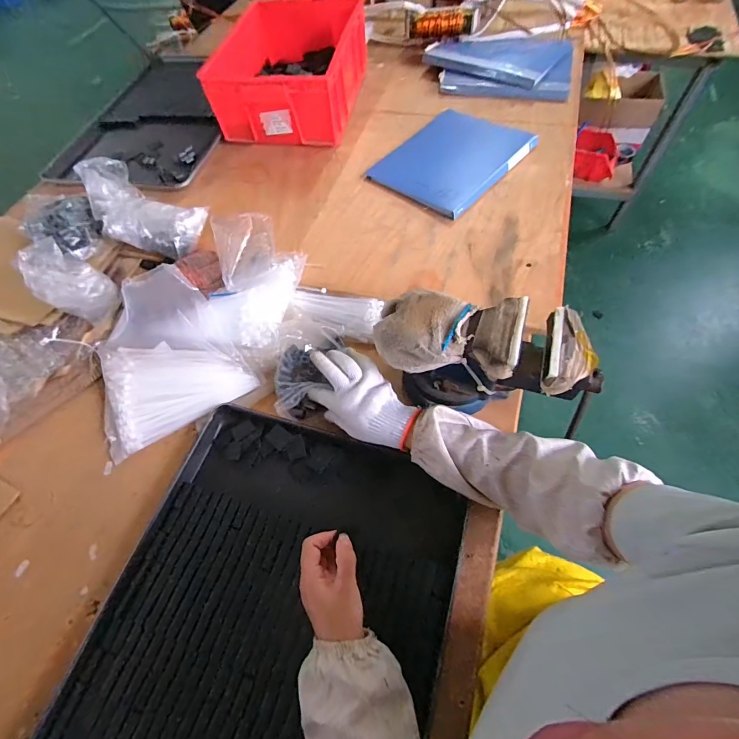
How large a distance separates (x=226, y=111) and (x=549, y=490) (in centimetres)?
98.1

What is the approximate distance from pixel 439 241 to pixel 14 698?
2.866 ft

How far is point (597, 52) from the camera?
1197 millimetres

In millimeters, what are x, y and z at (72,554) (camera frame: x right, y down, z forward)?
(-404, 251, 513)

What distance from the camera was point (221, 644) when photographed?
43.3cm

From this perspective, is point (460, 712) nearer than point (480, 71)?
Yes

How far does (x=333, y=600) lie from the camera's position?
383 mm

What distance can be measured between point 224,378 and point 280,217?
387 mm

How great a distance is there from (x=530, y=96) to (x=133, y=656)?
4.332ft

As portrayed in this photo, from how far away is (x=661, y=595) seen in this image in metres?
0.238

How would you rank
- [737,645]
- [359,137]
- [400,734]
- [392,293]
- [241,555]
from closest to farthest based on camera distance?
1. [737,645]
2. [400,734]
3. [241,555]
4. [392,293]
5. [359,137]

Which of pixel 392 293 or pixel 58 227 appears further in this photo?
pixel 58 227

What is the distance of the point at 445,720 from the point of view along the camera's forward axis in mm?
383

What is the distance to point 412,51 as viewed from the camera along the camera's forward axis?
3.648 ft

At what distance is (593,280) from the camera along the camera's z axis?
144.0 centimetres

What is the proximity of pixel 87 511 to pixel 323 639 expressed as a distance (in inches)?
15.91

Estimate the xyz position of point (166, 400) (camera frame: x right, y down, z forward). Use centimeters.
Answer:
(-32.0, 4.8, 59.6)

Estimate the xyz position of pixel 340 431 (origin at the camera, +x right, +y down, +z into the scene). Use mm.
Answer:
(-42, 90, 544)

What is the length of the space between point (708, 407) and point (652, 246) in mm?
838

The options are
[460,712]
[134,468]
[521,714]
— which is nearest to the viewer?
[521,714]

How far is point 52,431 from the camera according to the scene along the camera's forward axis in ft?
1.970

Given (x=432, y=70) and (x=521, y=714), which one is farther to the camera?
(x=432, y=70)

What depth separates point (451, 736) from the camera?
37.6 centimetres
